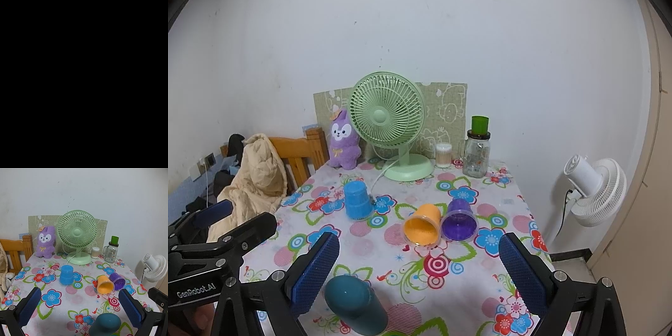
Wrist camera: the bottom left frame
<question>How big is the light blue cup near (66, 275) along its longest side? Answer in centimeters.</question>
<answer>9.3 centimeters</answer>
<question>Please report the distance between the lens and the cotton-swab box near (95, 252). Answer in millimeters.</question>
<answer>671 millimeters</answer>
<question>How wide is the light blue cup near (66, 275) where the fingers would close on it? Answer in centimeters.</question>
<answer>6.0 centimeters</answer>
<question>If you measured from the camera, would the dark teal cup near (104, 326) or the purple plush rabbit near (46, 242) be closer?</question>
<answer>The dark teal cup</answer>
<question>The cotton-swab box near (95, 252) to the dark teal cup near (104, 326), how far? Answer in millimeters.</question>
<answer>552 millimeters</answer>
